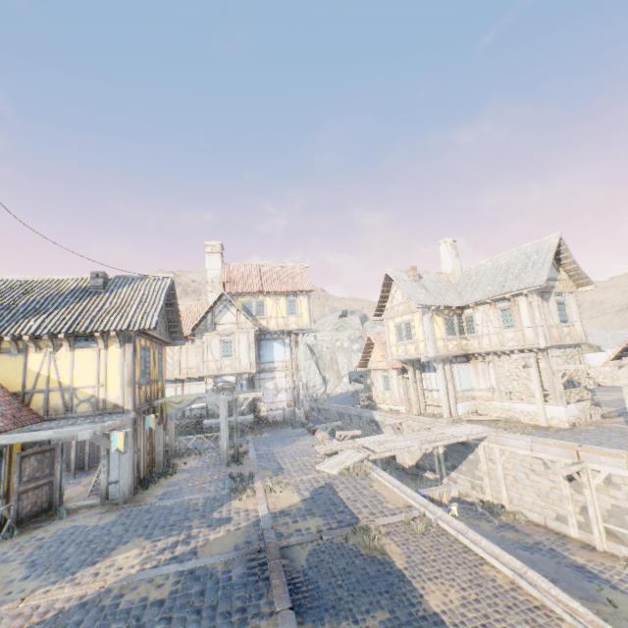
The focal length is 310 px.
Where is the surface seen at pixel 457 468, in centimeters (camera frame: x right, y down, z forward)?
(782, 841, 1708)

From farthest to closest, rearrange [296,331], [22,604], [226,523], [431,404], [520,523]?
[296,331] > [431,404] > [520,523] > [226,523] > [22,604]

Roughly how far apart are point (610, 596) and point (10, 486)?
1805 cm

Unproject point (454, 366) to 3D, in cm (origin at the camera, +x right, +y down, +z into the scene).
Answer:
(903, 337, 2014)

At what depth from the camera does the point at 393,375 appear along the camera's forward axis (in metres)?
25.0

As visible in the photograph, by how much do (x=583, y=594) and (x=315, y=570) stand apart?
9046mm

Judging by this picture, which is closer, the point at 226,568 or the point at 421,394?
the point at 226,568

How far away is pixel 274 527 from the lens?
812cm

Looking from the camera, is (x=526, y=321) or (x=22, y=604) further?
(x=526, y=321)

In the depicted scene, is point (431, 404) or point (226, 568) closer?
point (226, 568)

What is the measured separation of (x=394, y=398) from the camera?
81.7ft

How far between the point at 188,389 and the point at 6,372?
13.3 meters

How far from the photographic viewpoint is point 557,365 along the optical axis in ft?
52.5

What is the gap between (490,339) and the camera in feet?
61.1

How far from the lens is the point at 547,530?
1267cm

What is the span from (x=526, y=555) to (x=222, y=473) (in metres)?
11.7

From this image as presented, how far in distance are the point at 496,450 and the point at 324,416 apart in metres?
19.2

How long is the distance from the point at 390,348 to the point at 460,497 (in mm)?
9587

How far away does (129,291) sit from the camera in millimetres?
13492

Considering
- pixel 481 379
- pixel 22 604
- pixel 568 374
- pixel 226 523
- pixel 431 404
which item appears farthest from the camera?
pixel 431 404

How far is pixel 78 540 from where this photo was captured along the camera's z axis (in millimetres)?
8336

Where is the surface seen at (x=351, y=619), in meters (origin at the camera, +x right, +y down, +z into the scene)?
(0.61, 4.90, 5.03)

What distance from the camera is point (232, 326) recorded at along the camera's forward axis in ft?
76.0
